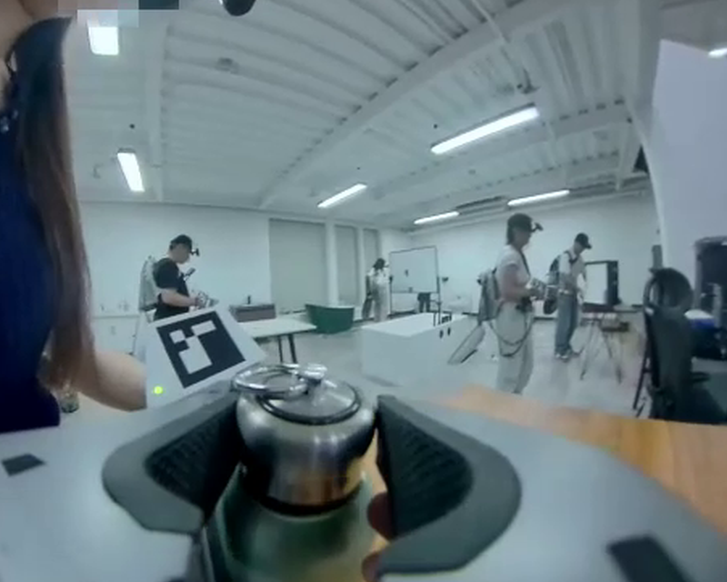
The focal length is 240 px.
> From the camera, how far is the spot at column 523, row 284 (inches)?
I'd estimate 59.6 in.
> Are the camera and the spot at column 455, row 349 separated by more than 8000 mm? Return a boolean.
False
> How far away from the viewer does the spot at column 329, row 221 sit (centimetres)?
The spot at column 329, row 221 sits about 515.3 cm away.
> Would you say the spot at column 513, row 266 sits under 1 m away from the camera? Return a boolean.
False
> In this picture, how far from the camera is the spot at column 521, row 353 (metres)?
Approximately 1.640 m.
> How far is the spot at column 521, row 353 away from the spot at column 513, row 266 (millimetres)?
It comes to 617 mm.
